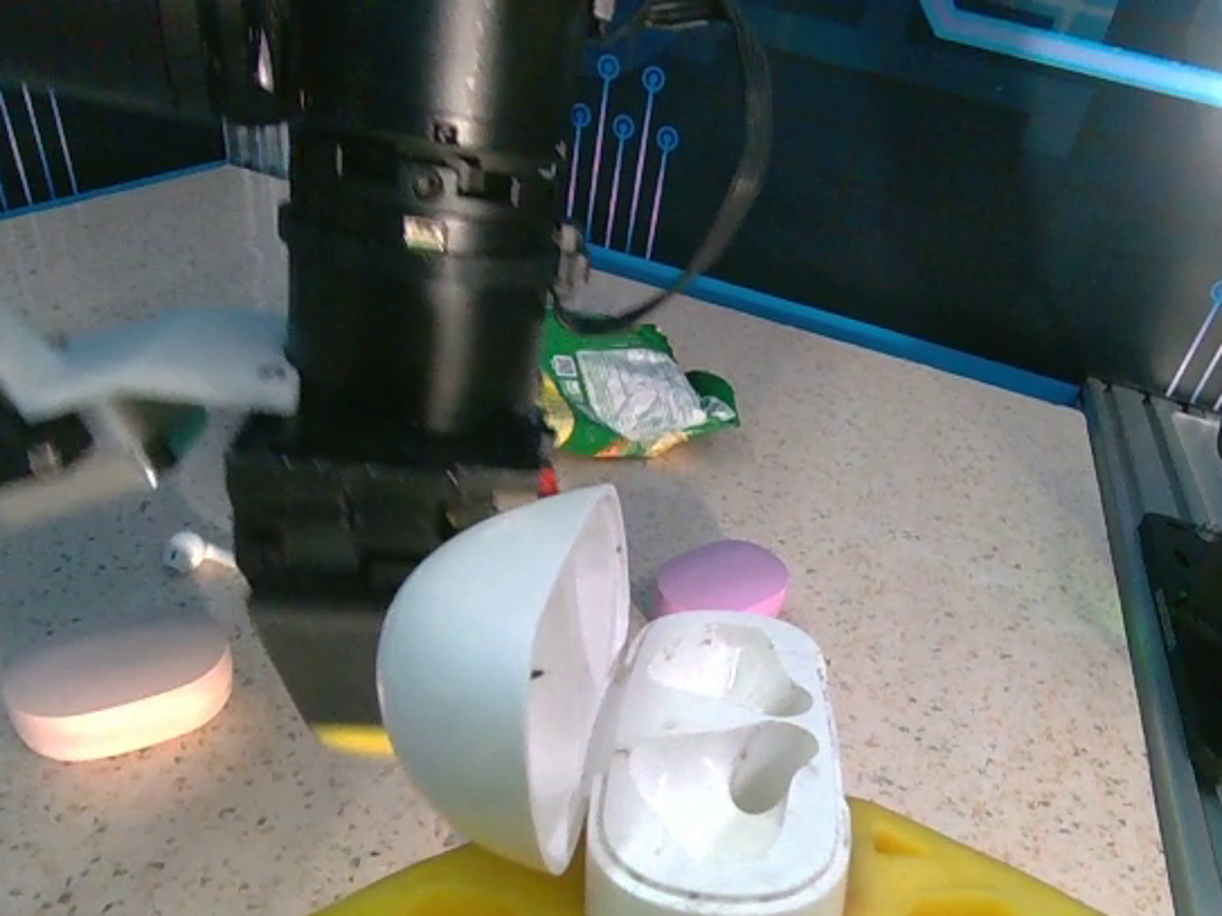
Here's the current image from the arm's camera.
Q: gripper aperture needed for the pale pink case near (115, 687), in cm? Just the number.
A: 3.8
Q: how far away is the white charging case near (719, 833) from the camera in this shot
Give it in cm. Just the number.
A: 6.3
